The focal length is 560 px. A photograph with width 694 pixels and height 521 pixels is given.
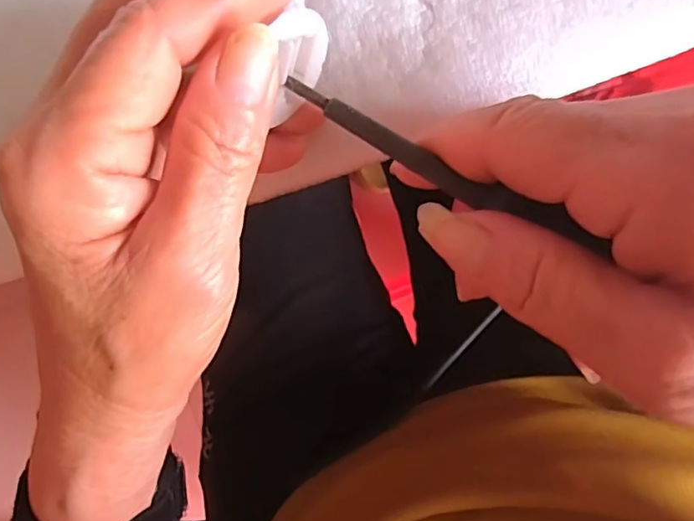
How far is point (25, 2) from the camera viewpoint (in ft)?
0.56

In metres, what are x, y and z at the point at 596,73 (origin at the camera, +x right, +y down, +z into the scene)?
(0.071, -0.055, 0.181)

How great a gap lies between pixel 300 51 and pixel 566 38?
80 millimetres

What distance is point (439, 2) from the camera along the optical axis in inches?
7.04

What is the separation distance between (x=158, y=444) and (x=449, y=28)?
15.2cm

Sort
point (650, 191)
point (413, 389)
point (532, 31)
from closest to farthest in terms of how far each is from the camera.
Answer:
point (650, 191) → point (532, 31) → point (413, 389)

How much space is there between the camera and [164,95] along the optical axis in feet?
0.42

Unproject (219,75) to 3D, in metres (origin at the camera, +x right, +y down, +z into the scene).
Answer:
(-0.031, -0.043, 0.129)

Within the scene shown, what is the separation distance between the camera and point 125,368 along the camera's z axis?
0.432 ft

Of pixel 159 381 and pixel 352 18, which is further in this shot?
pixel 352 18

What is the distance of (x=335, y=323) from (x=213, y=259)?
23.0 cm

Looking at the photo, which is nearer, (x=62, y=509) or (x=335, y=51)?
(x=62, y=509)

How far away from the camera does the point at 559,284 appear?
5.36 inches

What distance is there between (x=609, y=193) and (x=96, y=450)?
13.9 centimetres

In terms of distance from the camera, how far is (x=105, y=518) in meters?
0.15

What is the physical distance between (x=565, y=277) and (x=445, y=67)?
3.13 inches

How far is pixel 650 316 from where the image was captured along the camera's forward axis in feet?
0.41

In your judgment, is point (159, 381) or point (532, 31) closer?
point (159, 381)

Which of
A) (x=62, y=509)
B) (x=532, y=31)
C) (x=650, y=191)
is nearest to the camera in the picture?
(x=650, y=191)

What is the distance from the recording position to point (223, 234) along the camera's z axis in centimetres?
13.1

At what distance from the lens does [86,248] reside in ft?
0.40

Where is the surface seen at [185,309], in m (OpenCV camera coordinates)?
(-0.040, 0.012, 0.129)

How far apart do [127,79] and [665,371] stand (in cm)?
12.8
